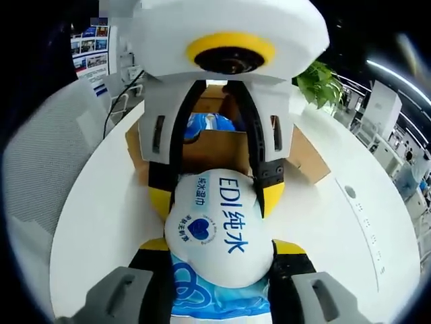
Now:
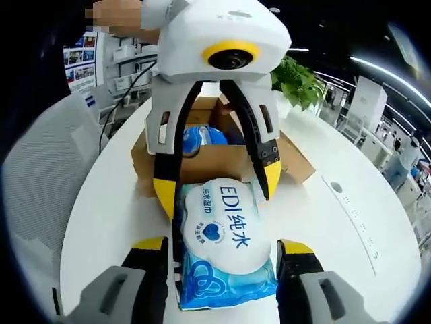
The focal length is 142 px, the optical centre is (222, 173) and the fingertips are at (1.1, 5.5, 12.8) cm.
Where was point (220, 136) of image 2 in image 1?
[228, 124]
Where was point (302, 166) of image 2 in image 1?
[316, 165]
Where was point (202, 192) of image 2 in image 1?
[197, 181]
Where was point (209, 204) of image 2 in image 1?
[203, 196]
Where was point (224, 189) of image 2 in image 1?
[224, 180]
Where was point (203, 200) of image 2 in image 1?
[196, 190]
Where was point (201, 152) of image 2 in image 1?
[202, 137]
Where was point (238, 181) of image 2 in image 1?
[242, 174]
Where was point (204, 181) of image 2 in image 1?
[201, 171]
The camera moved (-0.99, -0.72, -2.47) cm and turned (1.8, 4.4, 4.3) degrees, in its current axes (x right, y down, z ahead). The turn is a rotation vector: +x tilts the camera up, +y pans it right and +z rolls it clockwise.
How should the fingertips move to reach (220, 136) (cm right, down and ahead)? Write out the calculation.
Same point in image 1: (228, 124)
Lens distortion: small
With the camera's turn undone = (228, 124) rotated by (-1.8, -4.4, -4.3) degrees = (214, 129)
Shift in y = 129 - 136 = -7 px, too small to triangulate
Depth ~ 25.3 cm
Right of the camera = (x - centre x) * depth / focal length = (220 - 222) * 25.3 / 142 = -0.4 cm
Down from the camera = (y - centre y) * depth / focal length = (136 - 173) * 25.3 / 142 = -6.6 cm
Offset = (right, down, depth) - fingertips = (-0.4, -6.6, 25.3) - (1.1, 5.5, 12.8) = (-1.5, -12.1, 12.5) cm
If I closed now, would that point be between the fingertips? no
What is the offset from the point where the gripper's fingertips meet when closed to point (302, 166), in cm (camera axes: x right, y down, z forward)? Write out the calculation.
Same point in image 1: (316, 165)
Lens distortion: too large to triangulate
Depth ~ 21.4 cm
Right of the camera ~ 13.4 cm
Down from the camera ~ -1.2 cm
Offset = (right, down, depth) - fingertips = (13.4, -1.2, 21.4) - (1.1, 5.5, 12.8) = (12.3, -6.7, 8.6) cm
If I closed now, would that point be between the fingertips? no
